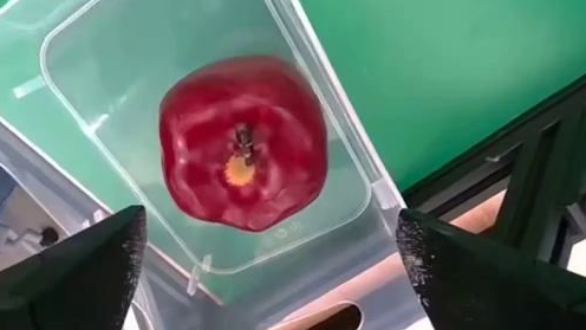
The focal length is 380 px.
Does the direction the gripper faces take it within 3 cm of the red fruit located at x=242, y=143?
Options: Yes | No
Yes
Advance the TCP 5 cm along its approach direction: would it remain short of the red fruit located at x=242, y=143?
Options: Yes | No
No
